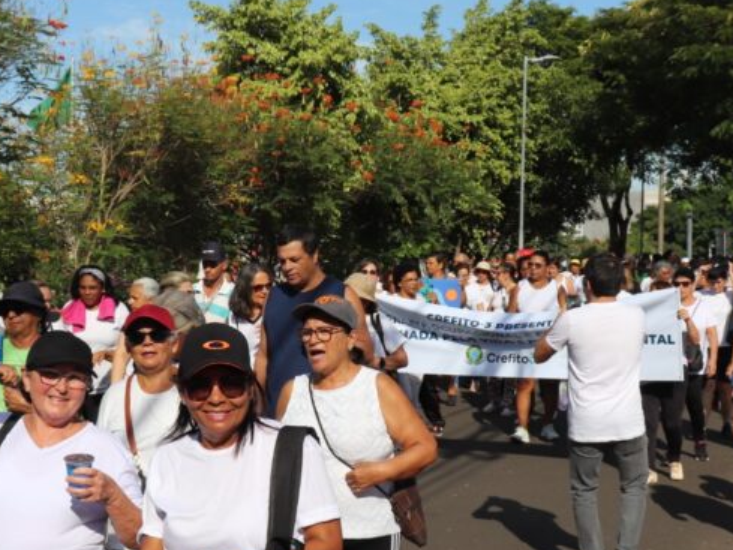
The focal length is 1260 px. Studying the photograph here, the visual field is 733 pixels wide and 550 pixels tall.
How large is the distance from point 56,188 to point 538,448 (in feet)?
27.9

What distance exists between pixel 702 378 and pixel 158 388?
8140mm

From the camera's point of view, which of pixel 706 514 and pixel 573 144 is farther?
pixel 573 144

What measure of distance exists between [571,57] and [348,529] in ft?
124

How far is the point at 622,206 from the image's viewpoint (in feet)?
162

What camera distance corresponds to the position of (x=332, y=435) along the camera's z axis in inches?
180

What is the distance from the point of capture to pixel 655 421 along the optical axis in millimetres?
10941

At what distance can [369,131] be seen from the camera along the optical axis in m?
29.6

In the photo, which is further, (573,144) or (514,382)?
(573,144)

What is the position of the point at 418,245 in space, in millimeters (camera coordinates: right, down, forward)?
(1245, -704, 29949)

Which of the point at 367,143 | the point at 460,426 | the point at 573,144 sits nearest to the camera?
the point at 460,426

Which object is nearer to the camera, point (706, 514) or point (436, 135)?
point (706, 514)

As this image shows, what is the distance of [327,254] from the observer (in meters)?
30.6

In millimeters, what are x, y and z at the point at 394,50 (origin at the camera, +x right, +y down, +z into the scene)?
(803, -6330, 36012)

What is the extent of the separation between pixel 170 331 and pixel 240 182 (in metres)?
18.3

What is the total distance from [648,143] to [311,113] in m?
10.6

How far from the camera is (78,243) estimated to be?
1777cm

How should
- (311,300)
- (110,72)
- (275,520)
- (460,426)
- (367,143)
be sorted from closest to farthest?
(275,520), (311,300), (460,426), (110,72), (367,143)

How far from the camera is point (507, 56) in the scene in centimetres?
4109

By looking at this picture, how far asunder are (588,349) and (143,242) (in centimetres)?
1494

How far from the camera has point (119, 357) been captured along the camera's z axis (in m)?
6.47

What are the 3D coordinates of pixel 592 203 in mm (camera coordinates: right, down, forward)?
(8897, -2812, 49747)

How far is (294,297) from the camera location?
19.0ft
